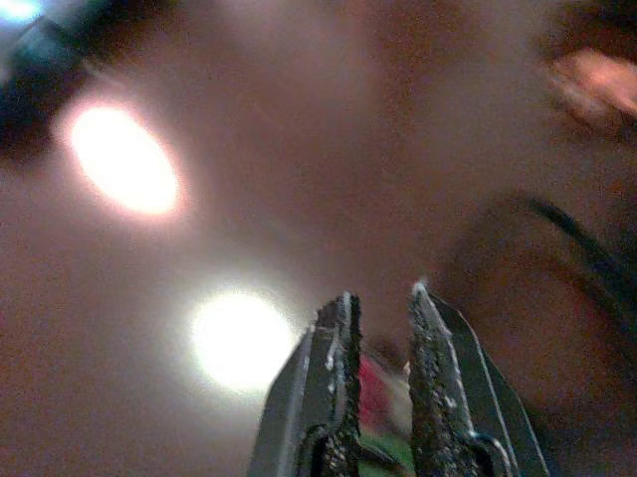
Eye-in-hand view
1. Which object, point [416, 186] or point [496, 403], has more distance to the camera? Format: JSON
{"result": "point [416, 186]"}
2. What's the depth of point [524, 415] in this frame? [meters] Round it. Format: JSON
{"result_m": 0.07}
3. How far from the camera would you say point [484, 358] is? [meters] Round it. Format: JSON
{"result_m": 0.08}
